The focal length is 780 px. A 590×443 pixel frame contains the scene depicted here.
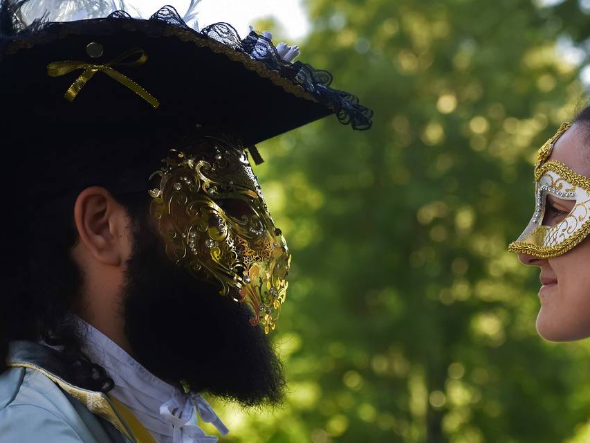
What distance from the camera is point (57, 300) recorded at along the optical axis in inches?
109

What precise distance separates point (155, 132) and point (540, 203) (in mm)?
1466

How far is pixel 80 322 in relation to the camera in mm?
2803

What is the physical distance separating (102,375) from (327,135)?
29.3ft

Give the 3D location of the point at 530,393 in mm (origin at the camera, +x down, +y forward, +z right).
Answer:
(2438, 11178, 3335)

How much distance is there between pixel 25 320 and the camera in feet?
9.17

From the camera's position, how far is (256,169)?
12023 mm

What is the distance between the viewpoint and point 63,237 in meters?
2.83

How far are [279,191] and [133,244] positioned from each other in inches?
390

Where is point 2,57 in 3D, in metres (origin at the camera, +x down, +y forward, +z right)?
(-0.51, 2.40, -0.90)

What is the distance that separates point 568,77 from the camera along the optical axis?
11006mm

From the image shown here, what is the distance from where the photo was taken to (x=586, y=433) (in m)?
13.9

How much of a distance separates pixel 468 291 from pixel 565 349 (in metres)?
1.58

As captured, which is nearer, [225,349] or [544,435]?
[225,349]

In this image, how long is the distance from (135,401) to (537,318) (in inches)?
58.4

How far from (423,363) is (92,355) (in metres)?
9.28

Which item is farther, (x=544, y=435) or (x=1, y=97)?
(x=544, y=435)

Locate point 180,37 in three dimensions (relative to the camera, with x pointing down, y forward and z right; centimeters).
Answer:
(-60, 256, -38)

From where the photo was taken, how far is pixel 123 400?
2786mm

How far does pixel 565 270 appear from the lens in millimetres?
2779

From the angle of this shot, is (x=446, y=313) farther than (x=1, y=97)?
Yes
